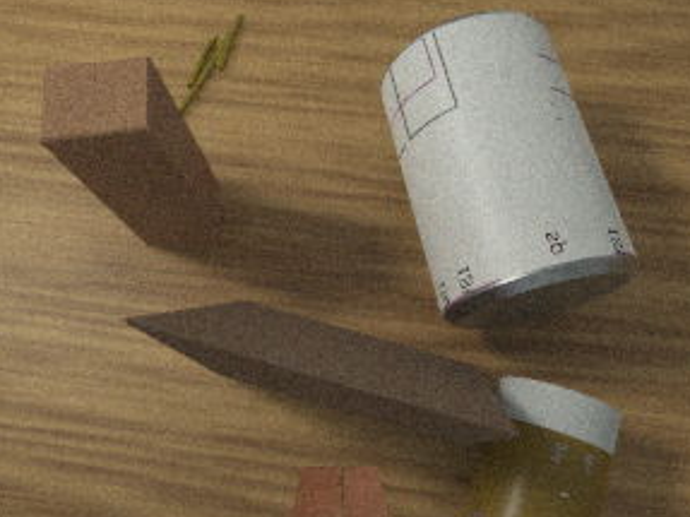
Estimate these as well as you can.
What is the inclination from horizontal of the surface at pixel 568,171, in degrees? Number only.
21
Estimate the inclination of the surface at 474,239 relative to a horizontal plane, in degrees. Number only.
41
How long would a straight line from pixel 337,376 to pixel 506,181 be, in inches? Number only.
4
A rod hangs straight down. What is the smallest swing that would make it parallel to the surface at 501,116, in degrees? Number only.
83
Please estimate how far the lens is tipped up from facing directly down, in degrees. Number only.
18
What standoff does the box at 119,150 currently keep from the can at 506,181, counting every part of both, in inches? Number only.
3
